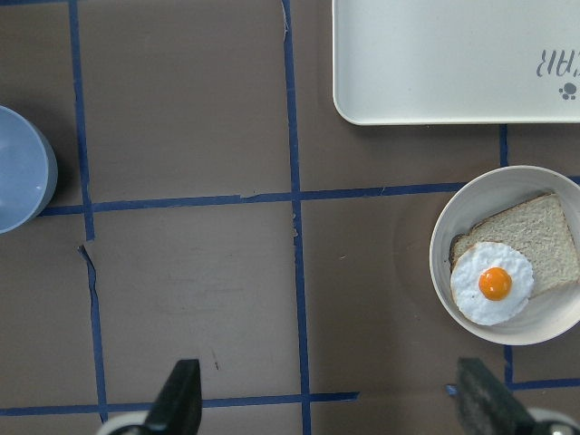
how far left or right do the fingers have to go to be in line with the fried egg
Right by 0.20 m.
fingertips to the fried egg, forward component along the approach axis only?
0.30 m.
